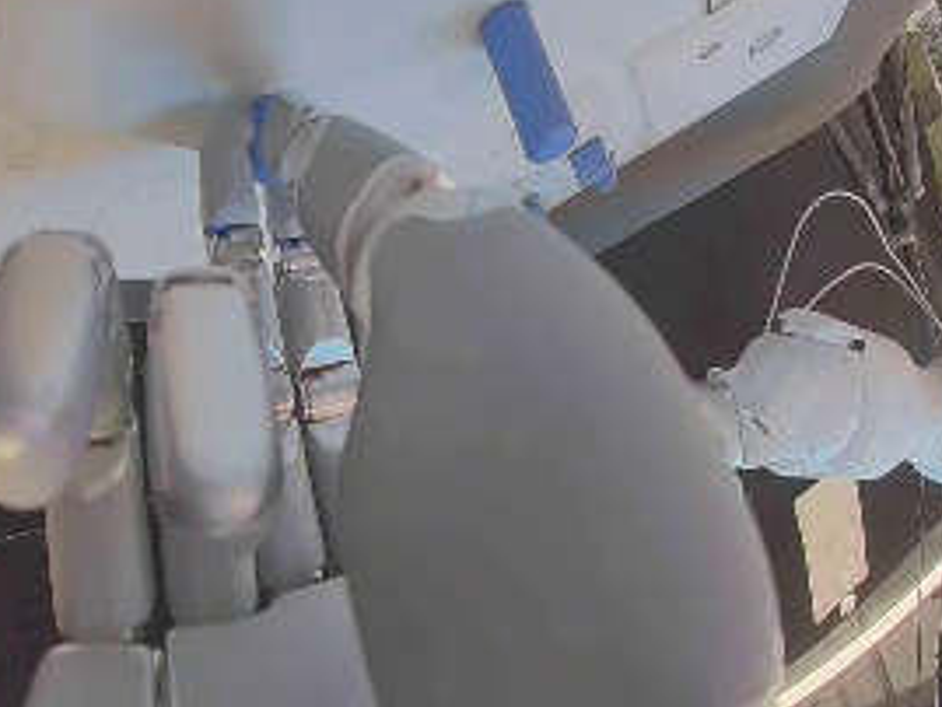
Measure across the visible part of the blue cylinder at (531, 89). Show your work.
True size ≈ 4.0 cm
Endpoints: (498, 4), (556, 154)
Size in pixels = √((556 − 498)² + (154 − 4)²) = 161 px
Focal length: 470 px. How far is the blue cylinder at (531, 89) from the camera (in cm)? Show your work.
Distance from the camera = focal length × true size / size in pixels = 470 × 4.0 / 161 = 11.7 cm
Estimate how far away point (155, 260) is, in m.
0.215
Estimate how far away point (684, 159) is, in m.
0.425
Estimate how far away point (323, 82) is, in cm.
14.4
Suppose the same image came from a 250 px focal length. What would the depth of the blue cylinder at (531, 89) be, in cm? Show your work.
Distance from the camera = focal length × true size / size in pixels = 250 × 4.0 / 161 = 6.2 cm
